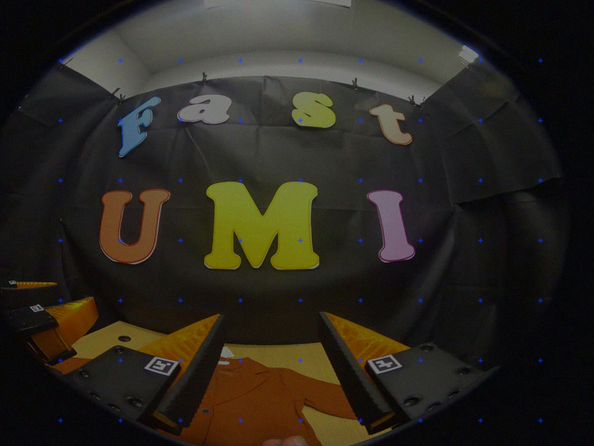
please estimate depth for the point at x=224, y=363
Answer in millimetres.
The point at x=224, y=363 is at a depth of 425 mm.
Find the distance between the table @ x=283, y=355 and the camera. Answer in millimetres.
Seen from the camera, the table @ x=283, y=355 lies at a depth of 524 mm.
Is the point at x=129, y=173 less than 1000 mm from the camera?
yep
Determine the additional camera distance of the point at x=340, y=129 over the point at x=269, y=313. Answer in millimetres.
The depth offset of the point at x=340, y=129 relative to the point at x=269, y=313 is 179 mm.
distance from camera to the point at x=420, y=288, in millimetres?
The estimated depth of the point at x=420, y=288 from the camera is 681 mm.
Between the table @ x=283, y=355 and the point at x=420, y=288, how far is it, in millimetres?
Going straight from the point at x=420, y=288 to the table @ x=283, y=355 covers 619 mm.
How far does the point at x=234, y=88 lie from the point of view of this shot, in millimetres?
The point at x=234, y=88 sits 706 mm from the camera.
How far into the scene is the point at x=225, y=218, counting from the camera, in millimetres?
The estimated depth of the point at x=225, y=218 from the camera is 586 mm.
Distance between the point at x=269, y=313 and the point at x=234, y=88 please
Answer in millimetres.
The point at x=269, y=313 and the point at x=234, y=88 are 1102 mm apart.
